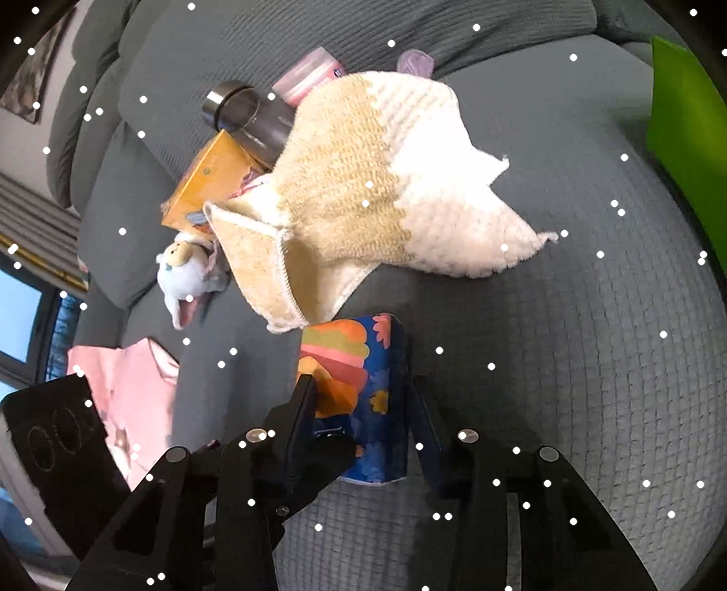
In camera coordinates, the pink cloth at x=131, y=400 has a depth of 42.3 centimetres.
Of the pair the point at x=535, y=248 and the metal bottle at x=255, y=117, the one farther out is the metal bottle at x=255, y=117.
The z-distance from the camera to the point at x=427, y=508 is 9.6 centimetres.
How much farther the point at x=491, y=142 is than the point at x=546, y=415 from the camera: 5.9 centimetres.
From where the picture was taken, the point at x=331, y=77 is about 18.0 centimetres away.
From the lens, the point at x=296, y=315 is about 13.8 centimetres away.
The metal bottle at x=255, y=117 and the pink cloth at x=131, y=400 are 57.9 centimetres apart.
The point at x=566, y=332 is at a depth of 9.0 centimetres.
